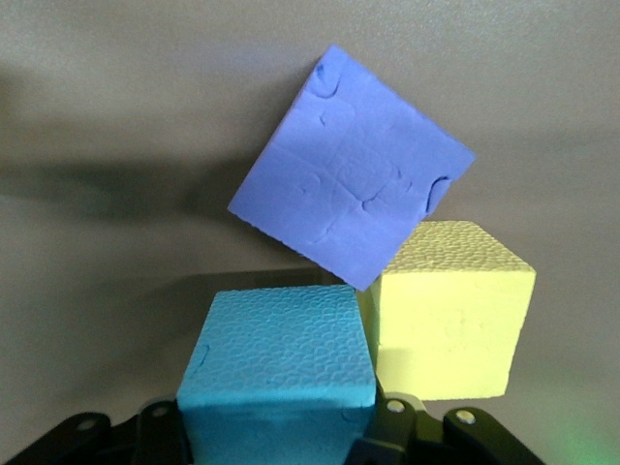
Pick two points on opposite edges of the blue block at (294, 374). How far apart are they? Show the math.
Physical size ≈ 5.7 cm
Endpoints: (185, 374), (373, 374)
Size in pixels = 373 − 185 = 188 px
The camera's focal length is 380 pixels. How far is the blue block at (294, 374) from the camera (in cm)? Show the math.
Depth = focal length × physical size ÷ size in pixels = 380 × 5.7 ÷ 188 = 11.5 cm
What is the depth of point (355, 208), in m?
0.126
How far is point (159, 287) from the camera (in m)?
0.199
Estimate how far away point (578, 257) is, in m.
0.202
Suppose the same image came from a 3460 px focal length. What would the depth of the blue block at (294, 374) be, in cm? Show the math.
Depth = focal length × physical size ÷ size in pixels = 3460 × 5.7 ÷ 188 = 104.9 cm
